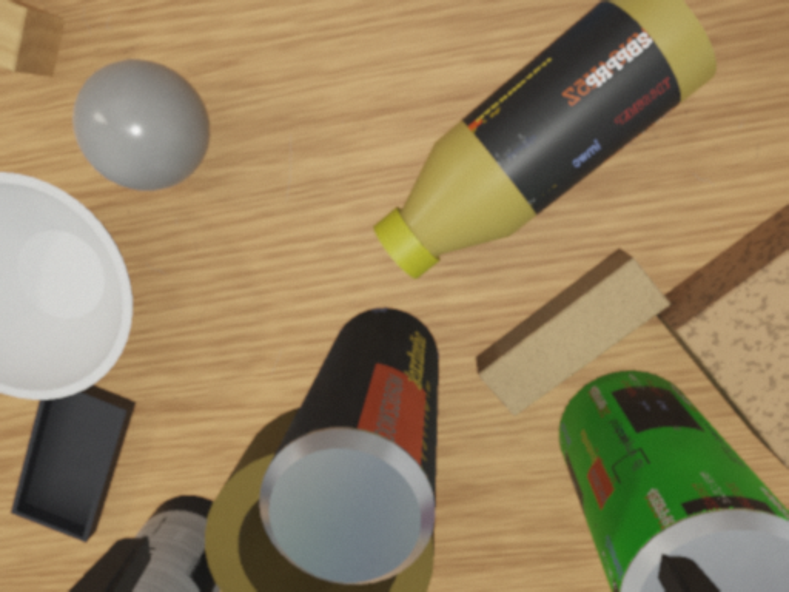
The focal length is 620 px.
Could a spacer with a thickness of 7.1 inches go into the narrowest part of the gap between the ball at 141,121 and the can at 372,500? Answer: no
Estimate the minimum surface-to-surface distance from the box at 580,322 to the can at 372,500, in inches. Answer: 0.7 inches
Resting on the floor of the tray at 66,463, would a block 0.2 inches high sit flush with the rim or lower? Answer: yes
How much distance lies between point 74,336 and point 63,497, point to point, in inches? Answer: 4.0 inches
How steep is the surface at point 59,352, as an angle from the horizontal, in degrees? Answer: 48°
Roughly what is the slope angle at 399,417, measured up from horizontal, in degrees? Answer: 90°
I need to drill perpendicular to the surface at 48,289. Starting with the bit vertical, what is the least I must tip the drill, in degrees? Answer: 0°
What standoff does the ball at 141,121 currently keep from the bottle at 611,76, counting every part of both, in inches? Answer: 3.1 inches
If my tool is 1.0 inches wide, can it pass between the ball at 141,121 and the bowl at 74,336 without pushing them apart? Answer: no
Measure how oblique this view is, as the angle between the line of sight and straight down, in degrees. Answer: 16°
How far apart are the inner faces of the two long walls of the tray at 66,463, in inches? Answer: 1.5 inches
